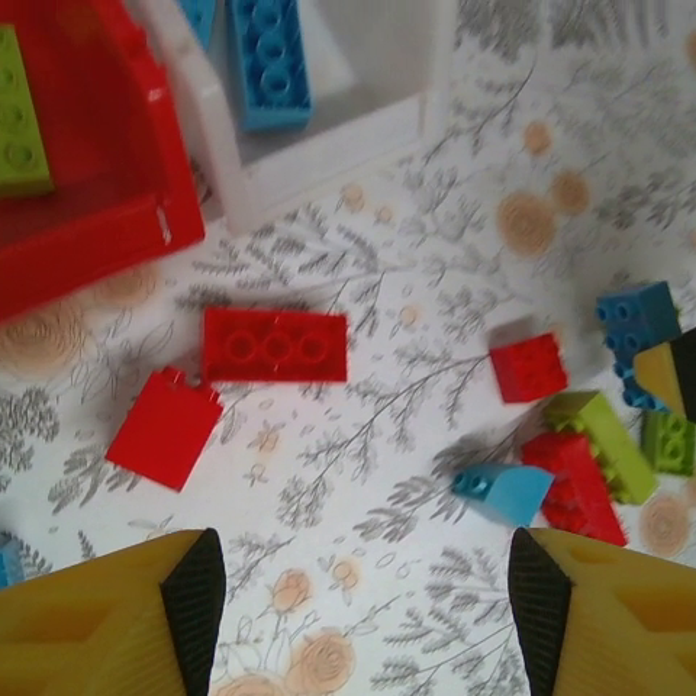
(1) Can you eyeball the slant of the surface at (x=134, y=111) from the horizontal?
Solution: Around 85 deg
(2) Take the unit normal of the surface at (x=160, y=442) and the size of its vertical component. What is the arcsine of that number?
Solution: Around 89 deg
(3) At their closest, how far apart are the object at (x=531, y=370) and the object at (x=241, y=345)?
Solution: Around 89 millimeters
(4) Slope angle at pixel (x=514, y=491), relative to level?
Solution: Around 1 deg
